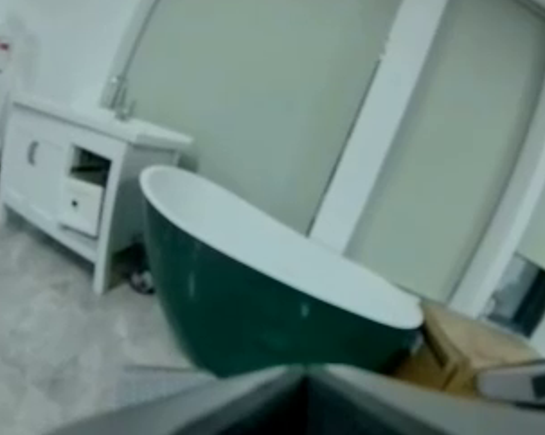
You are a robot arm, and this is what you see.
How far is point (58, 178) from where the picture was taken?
1.16m
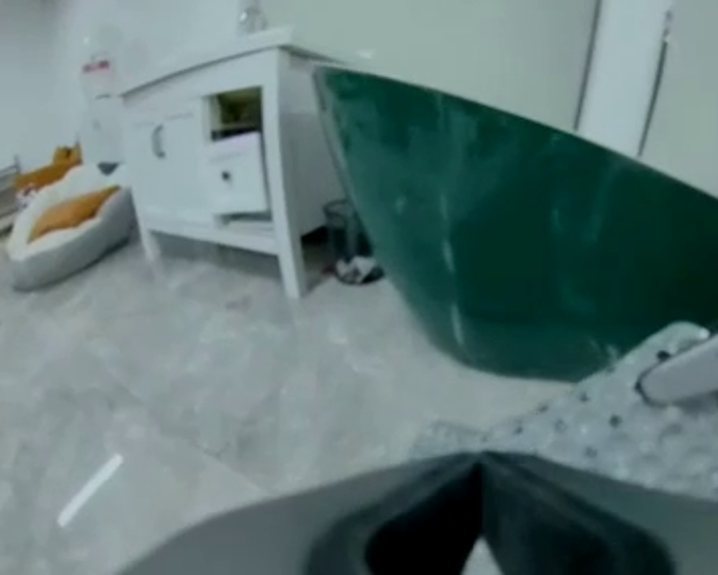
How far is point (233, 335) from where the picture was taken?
0.94m
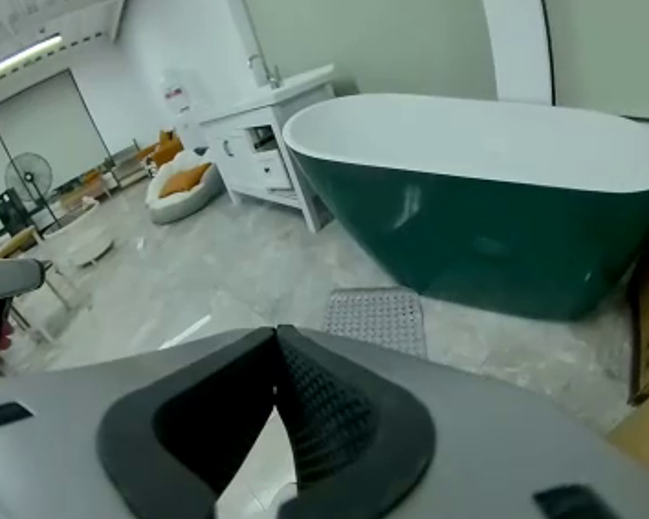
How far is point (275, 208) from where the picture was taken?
1.95m
